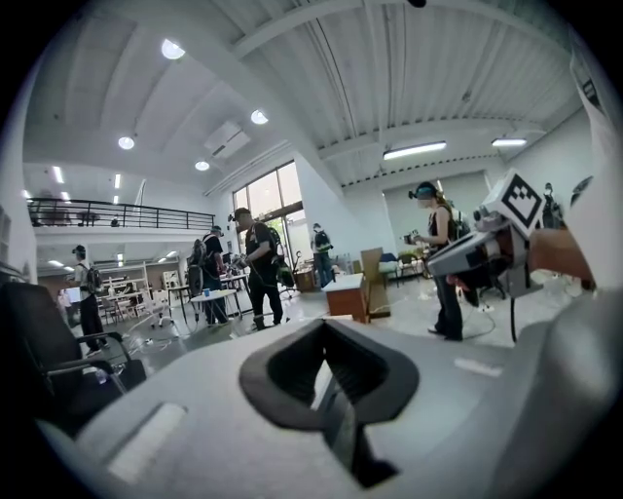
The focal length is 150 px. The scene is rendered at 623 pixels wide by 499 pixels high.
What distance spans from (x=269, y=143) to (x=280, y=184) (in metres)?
1.536

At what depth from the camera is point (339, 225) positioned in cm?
422.1

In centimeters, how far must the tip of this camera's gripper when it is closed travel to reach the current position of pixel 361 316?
162.8

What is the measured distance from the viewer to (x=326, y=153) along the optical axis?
226.2 centimetres

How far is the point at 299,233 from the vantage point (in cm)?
512.4

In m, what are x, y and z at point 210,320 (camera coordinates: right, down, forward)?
(-1.836, 1.244, 2.005)

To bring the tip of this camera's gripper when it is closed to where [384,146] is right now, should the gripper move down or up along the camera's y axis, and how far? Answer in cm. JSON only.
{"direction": "up", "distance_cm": 202.6}

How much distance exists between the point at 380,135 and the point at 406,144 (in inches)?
41.17

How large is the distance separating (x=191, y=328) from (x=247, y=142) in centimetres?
567.2

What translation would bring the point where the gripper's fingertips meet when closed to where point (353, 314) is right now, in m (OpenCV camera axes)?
(0.378, 0.698, 1.416)

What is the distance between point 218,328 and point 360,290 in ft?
7.381

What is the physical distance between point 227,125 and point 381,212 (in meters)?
5.367

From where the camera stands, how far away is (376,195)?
384.5 centimetres

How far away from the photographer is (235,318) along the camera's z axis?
232.8cm

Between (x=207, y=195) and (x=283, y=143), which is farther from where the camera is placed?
(x=207, y=195)

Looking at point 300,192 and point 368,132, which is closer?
point 368,132

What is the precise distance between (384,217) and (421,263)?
1.586 m

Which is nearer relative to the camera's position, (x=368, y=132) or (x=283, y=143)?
(x=368, y=132)

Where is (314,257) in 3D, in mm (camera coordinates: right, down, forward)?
(-97, 256, 3422)

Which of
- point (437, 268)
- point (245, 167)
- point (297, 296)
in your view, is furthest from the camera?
point (245, 167)

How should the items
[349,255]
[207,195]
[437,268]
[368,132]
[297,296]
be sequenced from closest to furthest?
[437,268]
[368,132]
[297,296]
[349,255]
[207,195]

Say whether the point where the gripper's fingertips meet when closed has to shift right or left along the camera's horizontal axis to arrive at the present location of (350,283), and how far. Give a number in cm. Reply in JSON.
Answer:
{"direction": "right", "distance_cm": 37.0}

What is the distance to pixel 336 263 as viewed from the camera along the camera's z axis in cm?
386.9

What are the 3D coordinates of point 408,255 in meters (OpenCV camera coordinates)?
(2.403, 0.242, 3.600)

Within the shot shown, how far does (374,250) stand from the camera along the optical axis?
394.2 cm

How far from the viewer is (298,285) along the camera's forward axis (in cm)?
389.0

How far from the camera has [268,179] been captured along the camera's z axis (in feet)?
17.897
